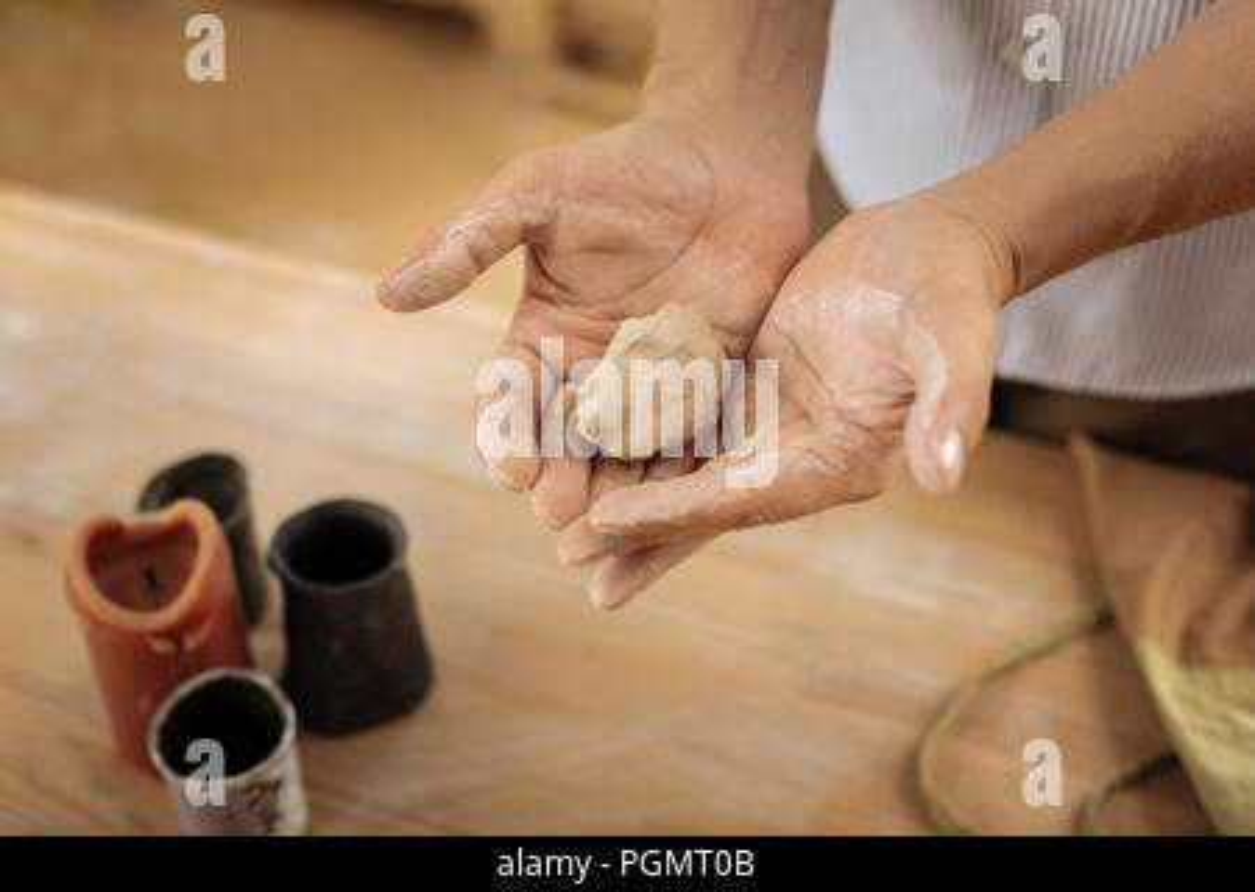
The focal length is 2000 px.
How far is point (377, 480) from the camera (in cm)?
90.9
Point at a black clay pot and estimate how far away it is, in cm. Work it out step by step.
Position in the image: (350, 617)
Edge pixels: (333, 503), (363, 728)
Span in pixels = √((363 − 333)² + (728 − 503)²) = 227 px
Actual span ≈ 9.0 cm
Distance from the camera = focal length × actual span ÷ span in pixels = 2000 × 9.0 ÷ 227 = 79.3 cm
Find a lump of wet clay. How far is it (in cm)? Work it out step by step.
Position in the image: (653, 386)
Edge pixels: (598, 444), (706, 324)
Span in pixels = √((706 − 598)² + (444 − 324)²) = 161 px
Actual span ≈ 6.0 cm
Distance from the camera = focal length × actual span ÷ span in pixels = 2000 × 6.0 ÷ 161 = 74.5 cm
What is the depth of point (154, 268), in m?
1.03
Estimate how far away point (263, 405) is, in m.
0.95
